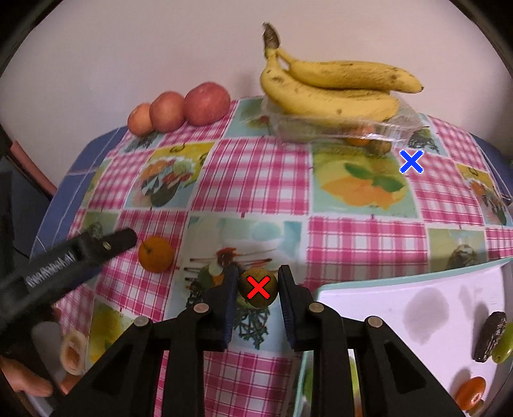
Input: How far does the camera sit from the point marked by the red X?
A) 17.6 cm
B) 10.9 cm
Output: B) 10.9 cm
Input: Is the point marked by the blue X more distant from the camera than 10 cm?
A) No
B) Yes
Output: B) Yes
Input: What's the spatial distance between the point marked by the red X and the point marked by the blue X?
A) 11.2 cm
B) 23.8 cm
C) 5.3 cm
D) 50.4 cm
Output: B) 23.8 cm
